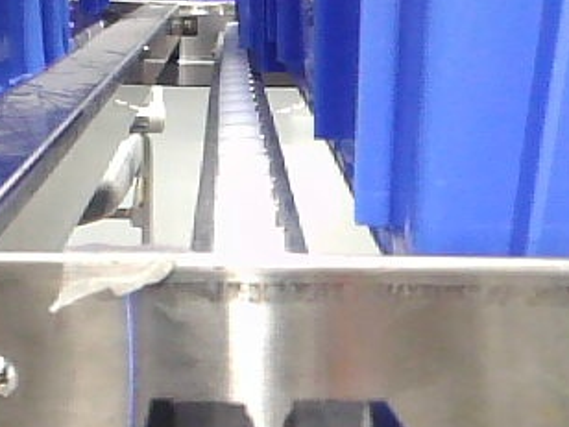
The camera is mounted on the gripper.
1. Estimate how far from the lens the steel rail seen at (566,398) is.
approx. 21.4 centimeters
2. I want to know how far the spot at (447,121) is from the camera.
approx. 21.5 centimeters
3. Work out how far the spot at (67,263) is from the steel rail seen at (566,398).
approx. 11.8 centimeters
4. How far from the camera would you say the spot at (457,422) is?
approx. 21.1 centimeters
